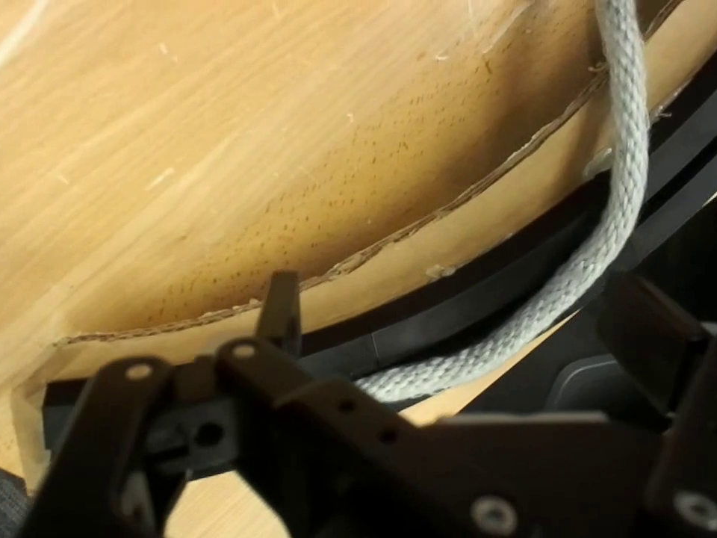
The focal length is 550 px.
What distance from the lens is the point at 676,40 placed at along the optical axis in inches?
11.77

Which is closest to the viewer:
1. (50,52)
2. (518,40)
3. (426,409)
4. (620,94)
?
(50,52)

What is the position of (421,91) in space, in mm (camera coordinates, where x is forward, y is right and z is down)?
(316, 36, -102)

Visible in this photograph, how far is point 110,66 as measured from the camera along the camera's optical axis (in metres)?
0.256

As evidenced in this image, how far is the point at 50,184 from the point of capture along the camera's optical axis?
0.269 meters

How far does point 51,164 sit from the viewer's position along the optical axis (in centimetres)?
26.5

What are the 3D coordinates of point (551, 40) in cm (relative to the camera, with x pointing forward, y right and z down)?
(33.2, 11.7, -13.8)

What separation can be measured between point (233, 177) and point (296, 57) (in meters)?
0.071

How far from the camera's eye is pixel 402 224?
35.2 cm

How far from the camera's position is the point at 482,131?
1.123ft

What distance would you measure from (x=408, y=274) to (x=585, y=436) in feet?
0.712

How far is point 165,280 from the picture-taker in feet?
1.017

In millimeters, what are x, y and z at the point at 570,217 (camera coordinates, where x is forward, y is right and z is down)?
(306, 119, -29)

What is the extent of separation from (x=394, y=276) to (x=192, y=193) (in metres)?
0.118

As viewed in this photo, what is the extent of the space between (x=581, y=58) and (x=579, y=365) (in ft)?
3.839

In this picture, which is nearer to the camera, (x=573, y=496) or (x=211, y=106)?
(x=573, y=496)

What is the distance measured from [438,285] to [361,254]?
0.159 feet

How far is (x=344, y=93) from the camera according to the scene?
30.0 centimetres

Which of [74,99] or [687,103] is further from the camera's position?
[687,103]

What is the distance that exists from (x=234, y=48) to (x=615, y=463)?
0.253 m

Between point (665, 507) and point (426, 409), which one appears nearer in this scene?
point (665, 507)

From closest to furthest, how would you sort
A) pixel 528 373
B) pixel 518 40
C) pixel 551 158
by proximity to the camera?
pixel 551 158 → pixel 518 40 → pixel 528 373

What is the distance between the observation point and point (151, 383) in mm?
101
